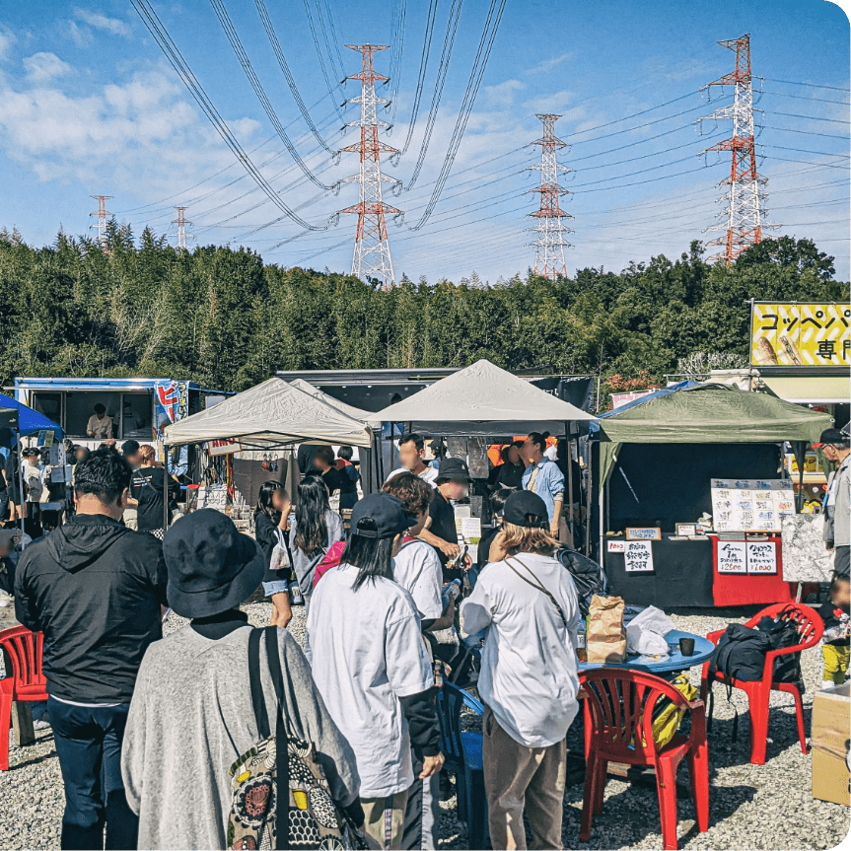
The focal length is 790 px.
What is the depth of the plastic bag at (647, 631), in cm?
433.6
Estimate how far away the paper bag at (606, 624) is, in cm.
405.9
